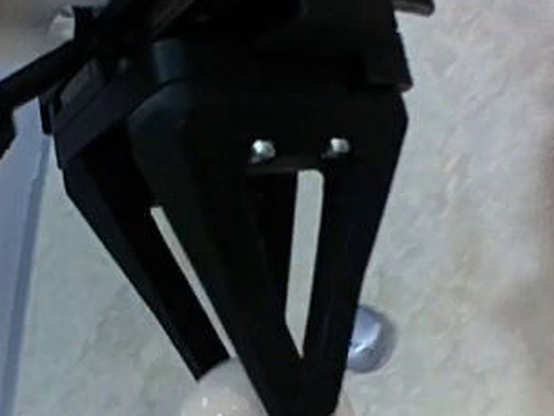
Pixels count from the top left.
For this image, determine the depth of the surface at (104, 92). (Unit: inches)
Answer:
5.5 inches
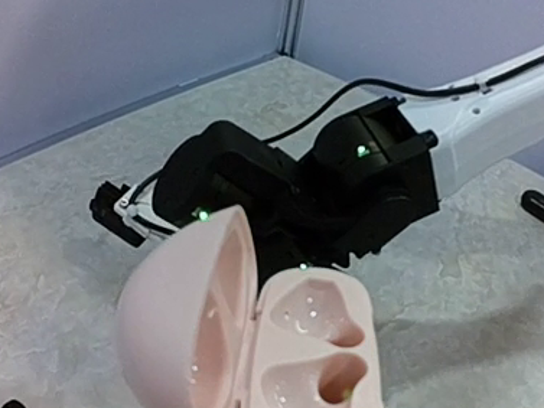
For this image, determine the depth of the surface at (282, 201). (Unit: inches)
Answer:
11.5 inches
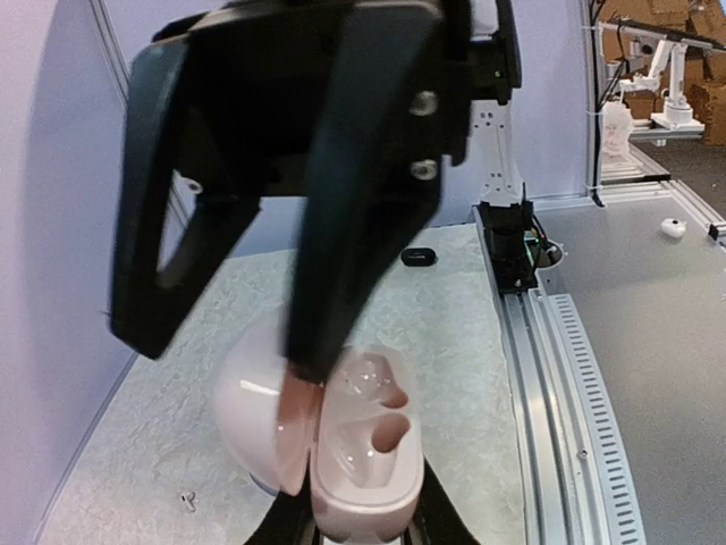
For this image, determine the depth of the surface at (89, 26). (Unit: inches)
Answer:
24.7 inches
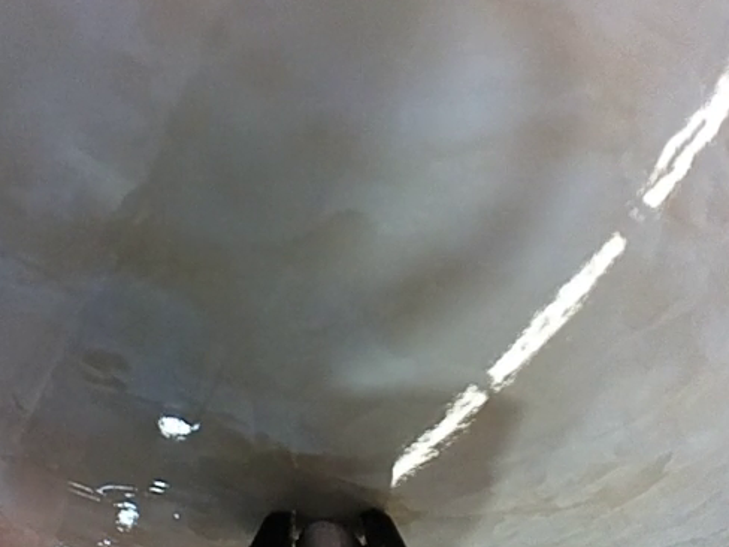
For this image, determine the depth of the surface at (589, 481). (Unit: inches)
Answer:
3.7 inches
